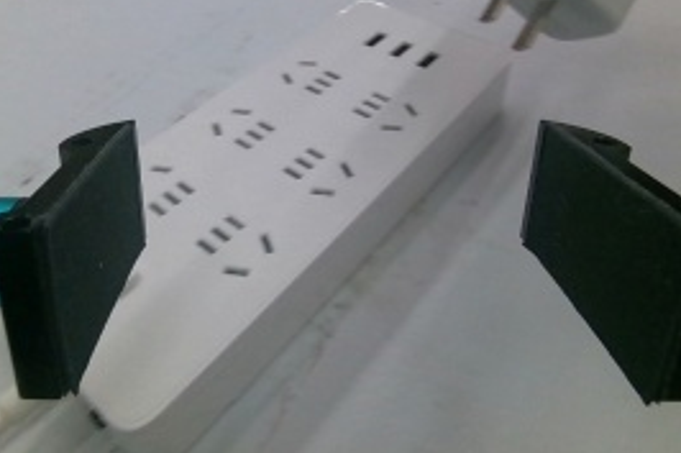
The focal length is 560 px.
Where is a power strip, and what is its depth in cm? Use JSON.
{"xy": [290, 170], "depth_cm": 20.2}
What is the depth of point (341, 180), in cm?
19.7
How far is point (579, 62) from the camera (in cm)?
28.6
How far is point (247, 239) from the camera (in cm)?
18.0
